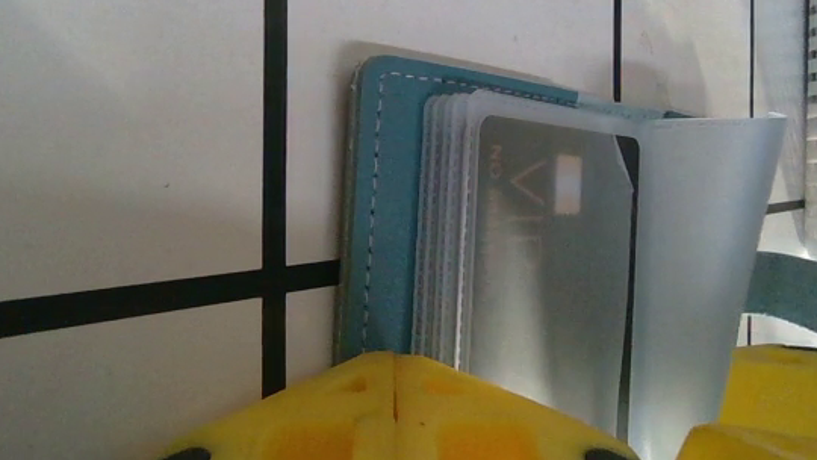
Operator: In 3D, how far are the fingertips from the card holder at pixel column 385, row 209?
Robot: 2.8cm.
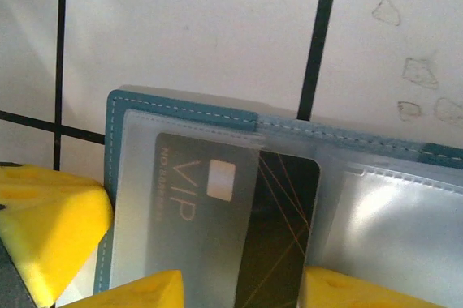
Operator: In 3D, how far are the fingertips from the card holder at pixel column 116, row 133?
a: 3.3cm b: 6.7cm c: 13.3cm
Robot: b
